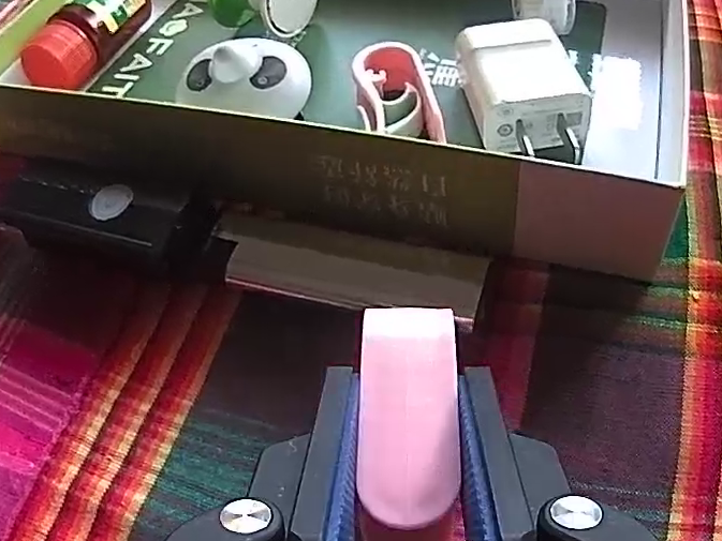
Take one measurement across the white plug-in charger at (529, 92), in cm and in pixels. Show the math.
Real size ≈ 3.3 cm
Endpoints: (470, 103), (583, 83)
Apparent size = √((583 - 470)² + (103 - 83)²) = 115 px
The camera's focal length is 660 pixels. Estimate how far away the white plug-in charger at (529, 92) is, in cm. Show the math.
Distance from the camera = focal length · real size / apparent size = 660 · 3.3 / 115 = 18.9 cm
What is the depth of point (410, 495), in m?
0.100
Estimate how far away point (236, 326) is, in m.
0.164
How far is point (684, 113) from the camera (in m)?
0.150
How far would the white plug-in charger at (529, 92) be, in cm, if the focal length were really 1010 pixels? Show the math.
Distance from the camera = focal length · real size / apparent size = 1010 · 3.3 / 115 = 29.0 cm
